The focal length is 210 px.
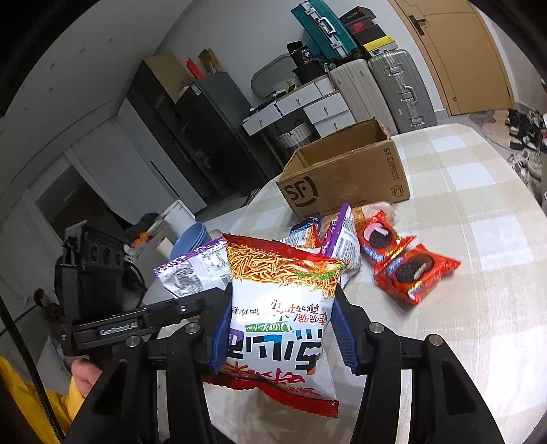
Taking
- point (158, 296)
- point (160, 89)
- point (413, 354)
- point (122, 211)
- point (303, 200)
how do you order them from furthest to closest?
point (122, 211), point (160, 89), point (158, 296), point (303, 200), point (413, 354)

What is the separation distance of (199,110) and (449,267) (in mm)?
2523

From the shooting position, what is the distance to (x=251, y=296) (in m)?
0.099

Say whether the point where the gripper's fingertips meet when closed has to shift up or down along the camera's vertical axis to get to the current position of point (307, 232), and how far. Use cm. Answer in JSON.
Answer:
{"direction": "up", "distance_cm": 4.1}

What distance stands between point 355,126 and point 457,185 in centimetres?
24.2

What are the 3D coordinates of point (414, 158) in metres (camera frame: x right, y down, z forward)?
(0.290, -0.171, 0.374)

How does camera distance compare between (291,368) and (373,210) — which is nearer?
(291,368)

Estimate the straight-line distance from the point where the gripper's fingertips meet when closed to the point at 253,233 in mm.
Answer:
409

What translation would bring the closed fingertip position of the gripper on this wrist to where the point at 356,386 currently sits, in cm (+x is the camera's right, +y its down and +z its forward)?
(6.9, 10.8, 2.6)

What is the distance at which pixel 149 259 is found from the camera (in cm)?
114.5

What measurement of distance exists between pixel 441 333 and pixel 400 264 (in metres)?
0.089

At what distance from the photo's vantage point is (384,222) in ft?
0.841

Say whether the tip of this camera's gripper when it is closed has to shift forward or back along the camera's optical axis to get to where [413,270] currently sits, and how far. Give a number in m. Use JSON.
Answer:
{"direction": "forward", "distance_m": 0.055}

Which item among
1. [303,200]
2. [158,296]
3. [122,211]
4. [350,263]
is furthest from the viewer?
[122,211]

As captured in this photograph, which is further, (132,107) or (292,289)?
(132,107)

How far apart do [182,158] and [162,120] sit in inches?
26.61

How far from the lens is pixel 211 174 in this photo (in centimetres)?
272.4

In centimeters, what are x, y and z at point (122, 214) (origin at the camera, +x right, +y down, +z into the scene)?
(-268.7, -36.2, 274.7)

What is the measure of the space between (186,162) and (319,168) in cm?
298.0

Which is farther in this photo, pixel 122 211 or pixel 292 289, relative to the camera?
pixel 122 211

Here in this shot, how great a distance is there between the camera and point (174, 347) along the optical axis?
61mm

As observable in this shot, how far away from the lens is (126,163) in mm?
2739

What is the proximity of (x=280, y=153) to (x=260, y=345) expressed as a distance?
227.8cm

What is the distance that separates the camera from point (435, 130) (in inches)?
16.15

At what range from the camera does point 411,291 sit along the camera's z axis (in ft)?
0.549

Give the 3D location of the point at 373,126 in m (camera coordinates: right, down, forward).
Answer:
(0.191, -0.232, 0.369)

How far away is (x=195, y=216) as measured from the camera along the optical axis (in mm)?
3390
